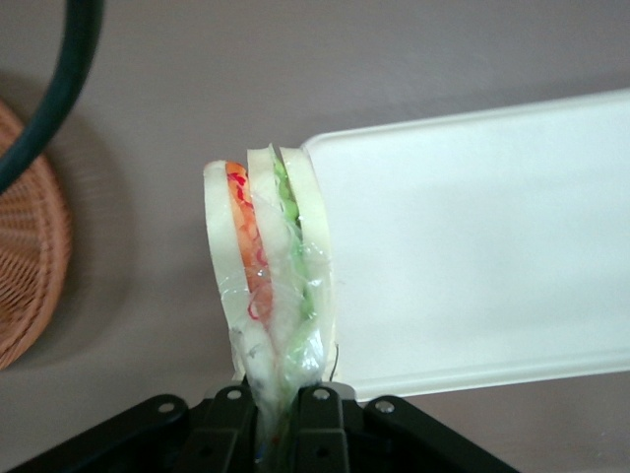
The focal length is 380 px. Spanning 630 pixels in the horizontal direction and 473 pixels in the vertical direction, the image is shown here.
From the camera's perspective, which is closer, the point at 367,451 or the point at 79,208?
the point at 367,451

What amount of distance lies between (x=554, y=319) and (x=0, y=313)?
21.28 inches

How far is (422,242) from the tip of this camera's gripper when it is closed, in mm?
237

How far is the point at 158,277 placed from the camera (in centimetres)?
37.7

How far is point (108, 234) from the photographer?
37.0 centimetres

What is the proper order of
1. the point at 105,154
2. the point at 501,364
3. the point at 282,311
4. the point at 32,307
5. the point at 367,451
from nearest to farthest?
1. the point at 367,451
2. the point at 282,311
3. the point at 32,307
4. the point at 105,154
5. the point at 501,364

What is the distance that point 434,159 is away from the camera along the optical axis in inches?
13.84

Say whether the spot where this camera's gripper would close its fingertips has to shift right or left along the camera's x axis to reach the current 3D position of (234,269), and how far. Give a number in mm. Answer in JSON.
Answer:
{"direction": "left", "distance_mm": 20}

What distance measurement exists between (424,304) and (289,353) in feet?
0.904

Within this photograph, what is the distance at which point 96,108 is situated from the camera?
1.148 ft

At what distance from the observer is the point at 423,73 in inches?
13.40

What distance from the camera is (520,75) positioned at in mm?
339

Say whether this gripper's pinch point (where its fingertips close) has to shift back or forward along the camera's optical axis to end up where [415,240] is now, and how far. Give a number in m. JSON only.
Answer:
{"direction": "forward", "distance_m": 0.201}

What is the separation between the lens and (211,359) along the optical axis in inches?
15.44

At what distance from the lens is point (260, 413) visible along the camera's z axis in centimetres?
12.0

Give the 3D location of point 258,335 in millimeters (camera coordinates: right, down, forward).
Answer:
(-20, 32, 131)

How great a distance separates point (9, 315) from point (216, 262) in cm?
33.9

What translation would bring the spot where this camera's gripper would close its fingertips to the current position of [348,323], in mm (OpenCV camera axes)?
(43, 29, 216)

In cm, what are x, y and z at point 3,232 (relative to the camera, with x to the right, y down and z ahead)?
(-29.5, -0.9, 35.7)

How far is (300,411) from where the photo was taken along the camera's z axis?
0.107 meters

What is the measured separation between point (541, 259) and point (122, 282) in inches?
16.21

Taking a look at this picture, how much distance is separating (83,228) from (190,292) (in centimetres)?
12.0

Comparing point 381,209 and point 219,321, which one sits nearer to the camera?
point 381,209

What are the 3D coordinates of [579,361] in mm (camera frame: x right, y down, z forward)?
(266, 121, 385)

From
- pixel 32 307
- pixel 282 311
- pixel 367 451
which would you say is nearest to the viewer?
pixel 367 451

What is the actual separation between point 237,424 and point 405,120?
12.21 inches

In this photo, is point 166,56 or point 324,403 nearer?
point 324,403
